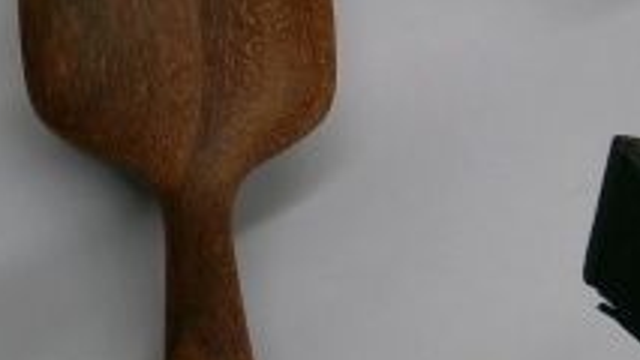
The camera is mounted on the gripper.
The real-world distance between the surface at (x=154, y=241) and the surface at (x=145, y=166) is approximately 33 millimeters.
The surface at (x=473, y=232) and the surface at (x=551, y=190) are 33 millimeters apart.
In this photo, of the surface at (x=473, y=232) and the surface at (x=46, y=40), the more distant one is the surface at (x=473, y=232).
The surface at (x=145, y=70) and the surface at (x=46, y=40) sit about 25 millimeters from each other.
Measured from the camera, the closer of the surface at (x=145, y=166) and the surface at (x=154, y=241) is the surface at (x=145, y=166).
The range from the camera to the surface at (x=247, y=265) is 184 millimeters.
